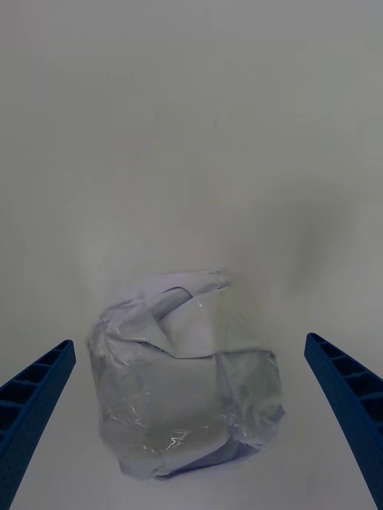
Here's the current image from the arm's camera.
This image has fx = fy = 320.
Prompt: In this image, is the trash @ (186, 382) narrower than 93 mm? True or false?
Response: true

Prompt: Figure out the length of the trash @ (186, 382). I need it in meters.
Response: 0.086

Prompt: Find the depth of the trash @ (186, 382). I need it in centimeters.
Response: 9.4

